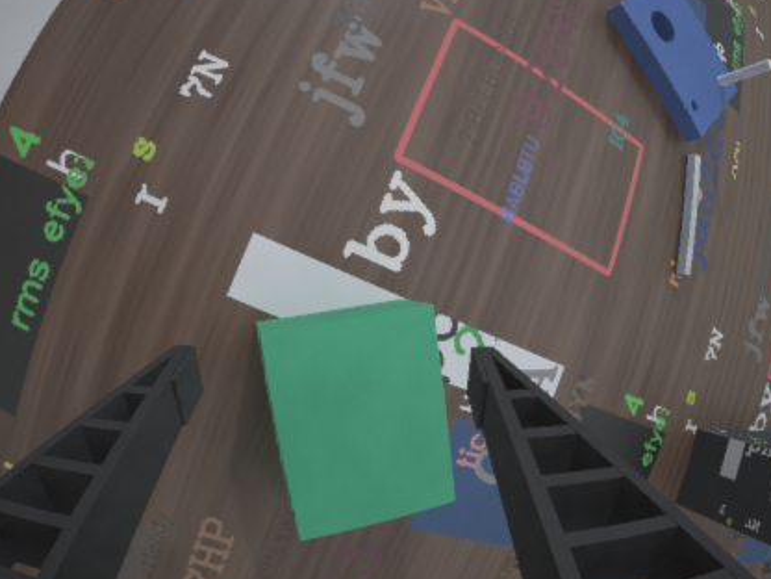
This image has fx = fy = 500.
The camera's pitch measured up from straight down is 17 deg.
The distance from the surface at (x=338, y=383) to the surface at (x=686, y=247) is 7.3in.
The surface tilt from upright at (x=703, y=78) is 90 deg.
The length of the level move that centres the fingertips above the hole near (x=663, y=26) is 9.2in.
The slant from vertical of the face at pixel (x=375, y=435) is 90 deg.
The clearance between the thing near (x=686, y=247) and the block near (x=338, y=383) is 5.7in.
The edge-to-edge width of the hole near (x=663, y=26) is 0.7in.
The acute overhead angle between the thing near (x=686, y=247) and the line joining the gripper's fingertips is 77 deg.
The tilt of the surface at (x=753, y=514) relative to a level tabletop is 90 deg.
